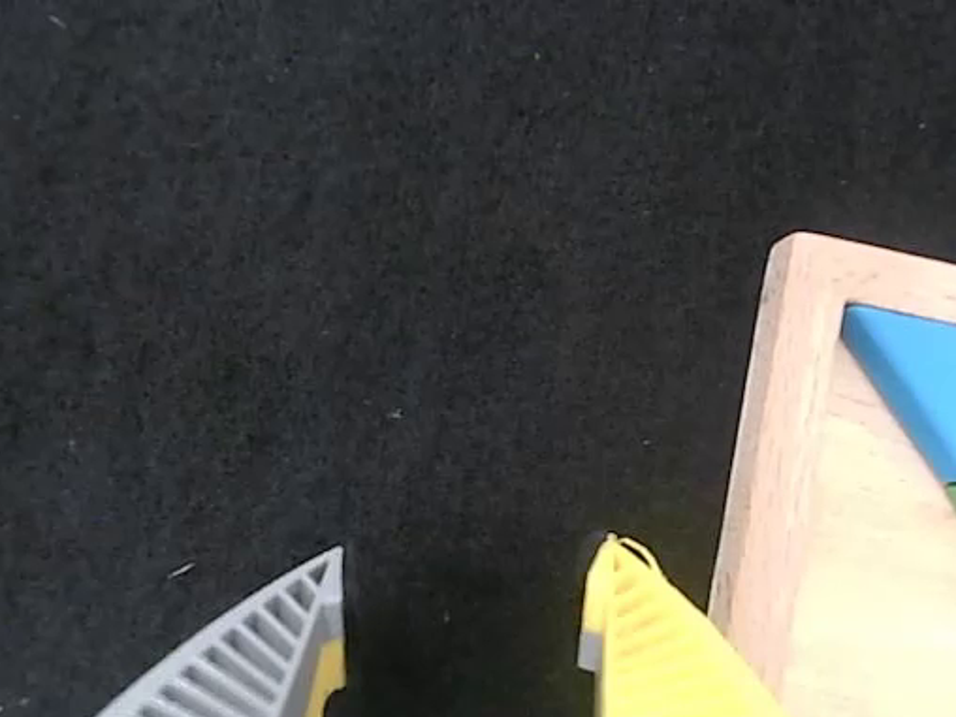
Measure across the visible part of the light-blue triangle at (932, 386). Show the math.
Actual size ~ 2.1 cm
Endpoints: (920, 448), (945, 322)
Size in the image = sqrt((945 - 920)**2 + (448 - 322)**2) = 128 px
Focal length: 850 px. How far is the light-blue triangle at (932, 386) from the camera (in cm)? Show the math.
Distance = focal length * actual size / size in the image = 850 * 2.1 / 128 = 13.9 cm
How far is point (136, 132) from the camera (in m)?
0.141
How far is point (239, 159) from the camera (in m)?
0.142
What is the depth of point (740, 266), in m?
0.147
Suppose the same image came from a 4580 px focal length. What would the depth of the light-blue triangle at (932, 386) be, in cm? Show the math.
Distance = focal length * actual size / size in the image = 4580 * 2.1 / 128 = 75.1 cm
